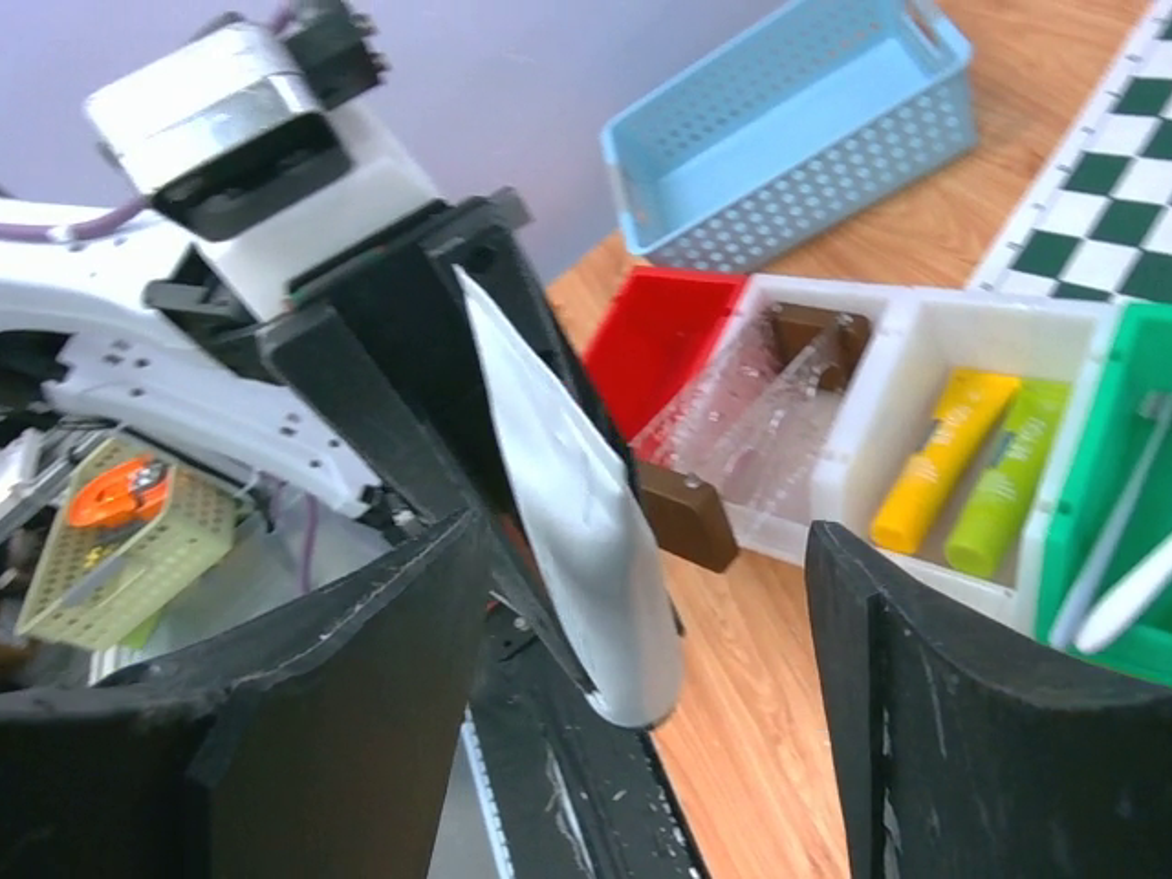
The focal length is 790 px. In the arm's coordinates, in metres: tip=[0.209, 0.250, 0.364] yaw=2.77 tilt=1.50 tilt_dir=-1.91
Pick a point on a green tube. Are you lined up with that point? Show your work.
Green tube: at (1000, 499)
Where the gripper would land if lowered straight down: (645, 530)
Offset right in the picture ≈ 0.050 m
Offset up in the picture ≈ 0.146 m
Picture right, in the arm's axes = (cos(yaw), sin(yaw)) = (cos(2.77), sin(2.77)) = (-0.932, 0.363)
Picture up, in the arm's axes = (-sin(yaw), cos(yaw)) = (-0.363, -0.932)
Move = offset right × picture right + offset up × picture up = 0.050 × (-0.932, 0.363) + 0.146 × (-0.363, -0.932) = (-0.100, -0.118) m
New position = tip + move = (0.209, 0.250) + (-0.100, -0.118) = (0.109, 0.132) m
Length of the move = √((-0.100)² + (-0.118)²) = 0.155 m
Lined up (within 0.02 m)? 0.155 ≥ 0.02, so no
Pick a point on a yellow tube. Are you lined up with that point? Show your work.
Yellow tube: at (978, 392)
Where the gripper would land if lowered straight down: (645, 530)
Offset right in the picture ≈ 0.054 m
Offset up in the picture ≈ 0.242 m
Picture right, in the arm's axes = (cos(yaw), sin(yaw)) = (cos(2.77), sin(2.77)) = (-0.932, 0.363)
Picture up, in the arm's axes = (-sin(yaw), cos(yaw)) = (-0.363, -0.932)
Move = offset right × picture right + offset up × picture up = 0.054 × (-0.932, 0.363) + 0.242 × (-0.363, -0.932) = (-0.138, -0.206) m
New position = tip + move = (0.209, 0.250) + (-0.138, -0.206) = (0.071, 0.044) m
Length of the move = √((-0.138)² + (-0.206)²) = 0.248 m
Lined up (within 0.02 m)? 0.248 ≥ 0.02, so no
